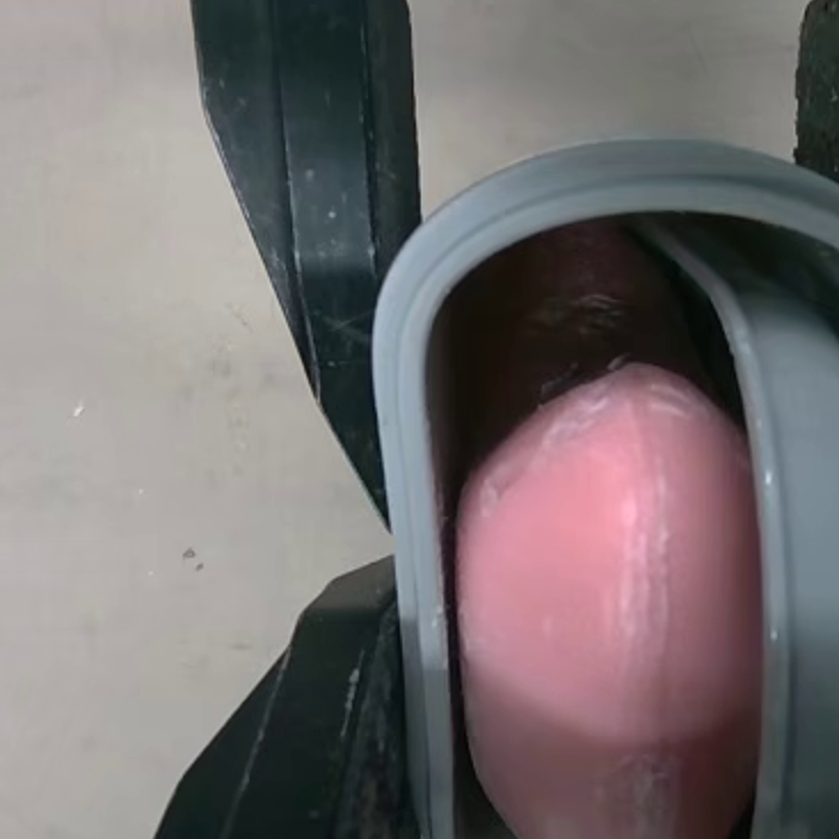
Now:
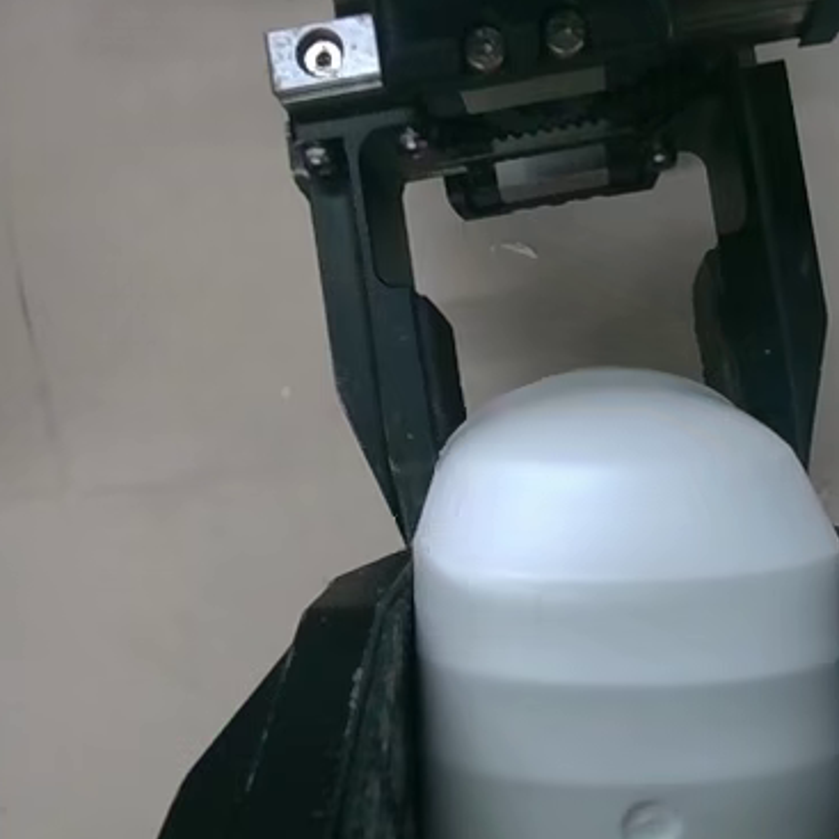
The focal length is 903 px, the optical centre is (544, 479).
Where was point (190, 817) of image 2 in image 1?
on the gripper
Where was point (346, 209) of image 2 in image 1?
moved
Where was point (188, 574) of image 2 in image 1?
out of view
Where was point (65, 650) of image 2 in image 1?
out of view
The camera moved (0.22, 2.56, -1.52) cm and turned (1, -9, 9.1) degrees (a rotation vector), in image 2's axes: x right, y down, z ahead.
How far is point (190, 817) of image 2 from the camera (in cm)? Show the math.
In image 1: it moves with the camera, so can't triangulate
Depth ≈ 6.3 cm
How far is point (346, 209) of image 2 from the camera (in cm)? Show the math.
In image 1: it moved, so can't triangulate
Depth ≈ 12.3 cm
